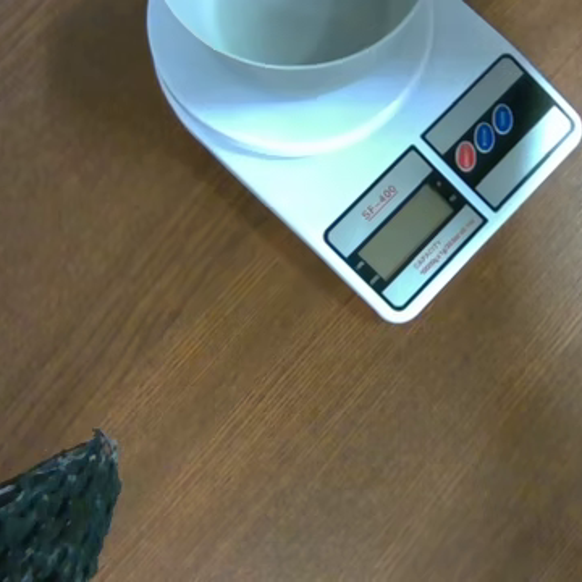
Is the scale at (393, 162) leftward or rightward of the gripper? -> right
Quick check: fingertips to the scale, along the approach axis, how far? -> approximately 20 centimeters
